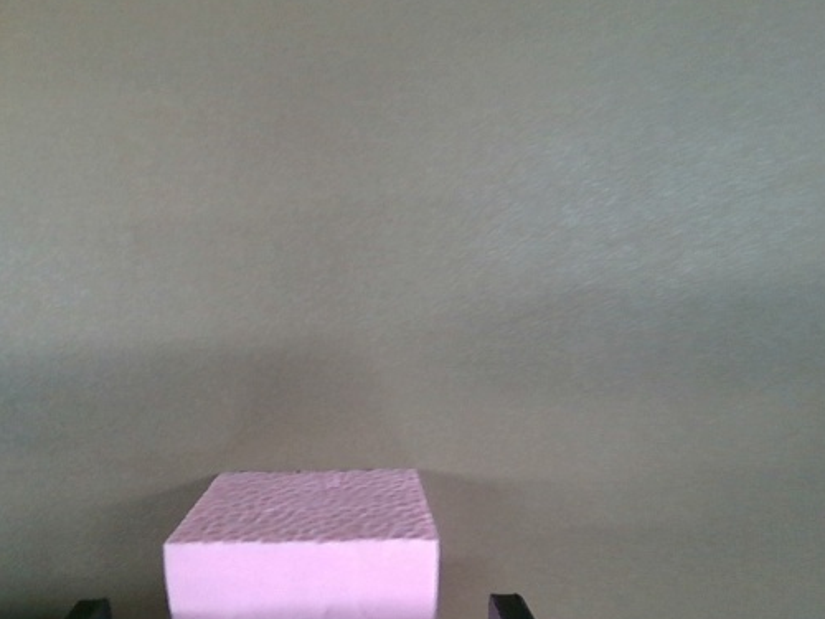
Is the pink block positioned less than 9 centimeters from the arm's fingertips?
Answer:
yes
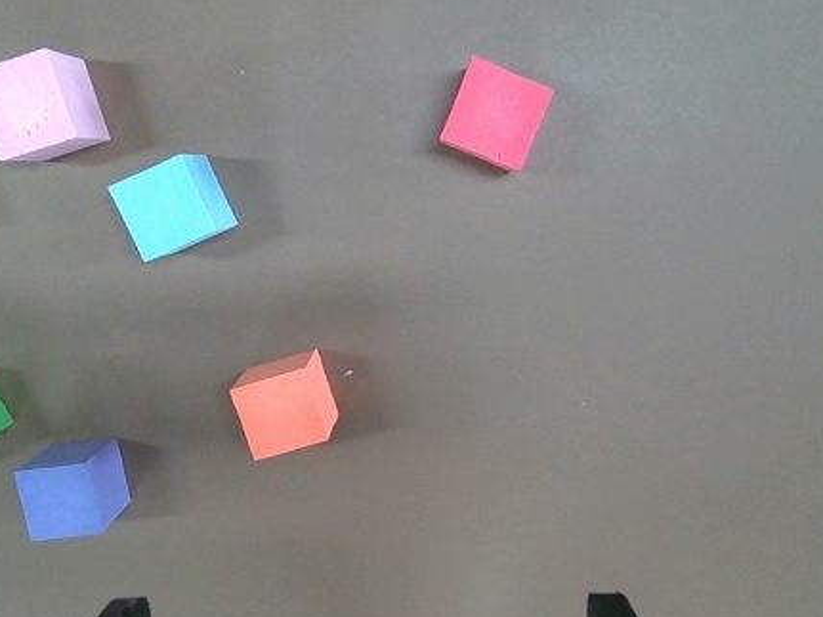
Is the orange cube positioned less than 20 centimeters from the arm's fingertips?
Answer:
no
